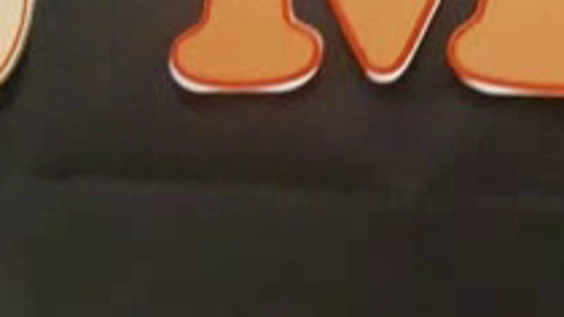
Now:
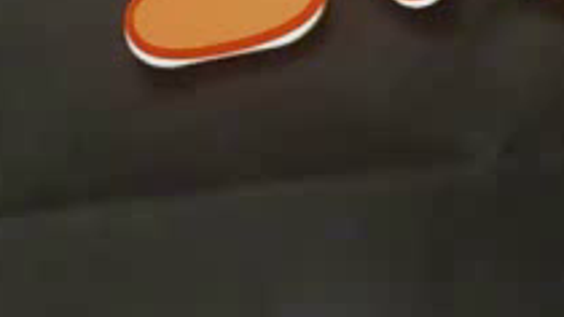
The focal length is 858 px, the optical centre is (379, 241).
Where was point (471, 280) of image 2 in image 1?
[386, 281]
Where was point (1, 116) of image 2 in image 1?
[48, 97]
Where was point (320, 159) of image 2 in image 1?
[291, 176]
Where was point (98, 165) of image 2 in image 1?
[125, 154]
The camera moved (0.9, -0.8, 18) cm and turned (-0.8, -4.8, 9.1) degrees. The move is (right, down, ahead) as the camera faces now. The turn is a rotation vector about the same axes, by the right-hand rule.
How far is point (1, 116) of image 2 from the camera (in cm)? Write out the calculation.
Same point in image 1: (48, 97)
Lens distortion: too large to triangulate
Depth ≈ 49.0 cm
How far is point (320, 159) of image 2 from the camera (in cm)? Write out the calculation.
Same point in image 1: (291, 176)
Lens distortion: too large to triangulate
Depth ≈ 42.9 cm
